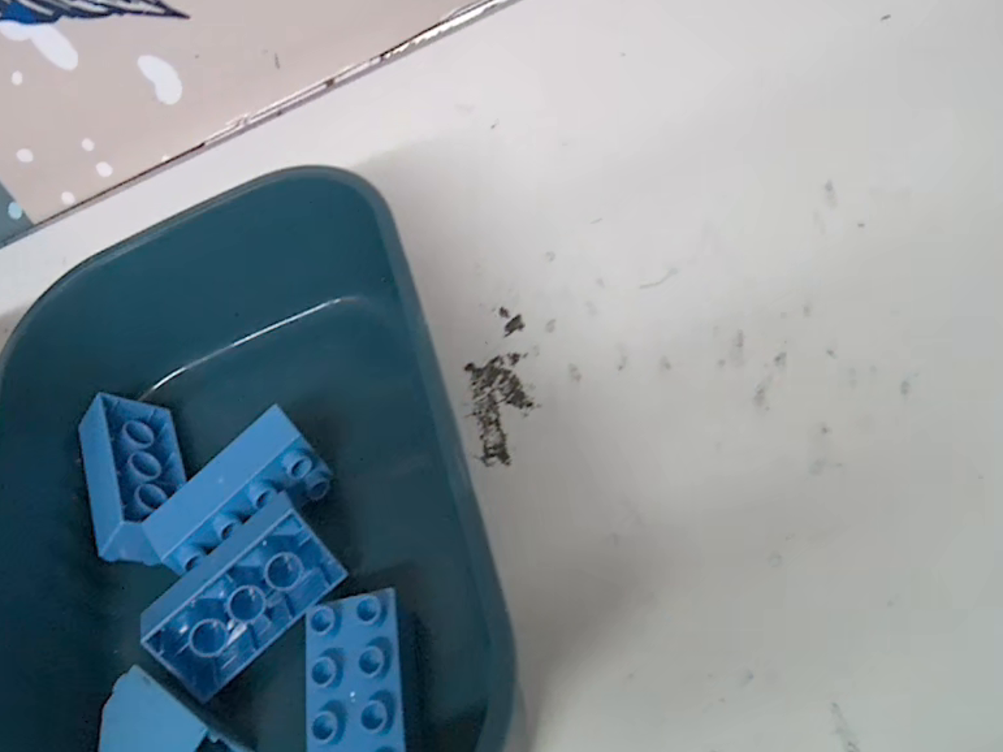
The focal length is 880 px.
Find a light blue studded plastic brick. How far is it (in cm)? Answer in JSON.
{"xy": [266, 575], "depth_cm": 29.5}
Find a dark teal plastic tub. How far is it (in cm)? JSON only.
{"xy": [249, 310], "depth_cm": 37.5}
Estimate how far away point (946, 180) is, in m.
0.322
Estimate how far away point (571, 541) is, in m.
0.297
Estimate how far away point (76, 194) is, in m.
0.522
